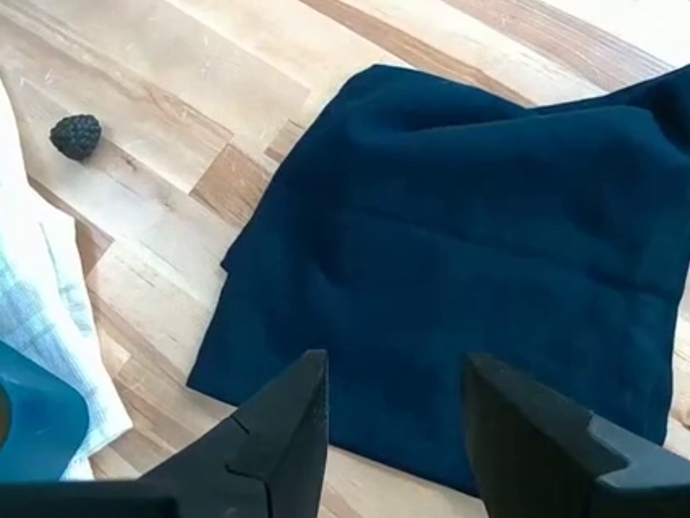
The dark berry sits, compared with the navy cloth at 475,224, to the left in the photo.
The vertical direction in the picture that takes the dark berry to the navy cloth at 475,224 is down.
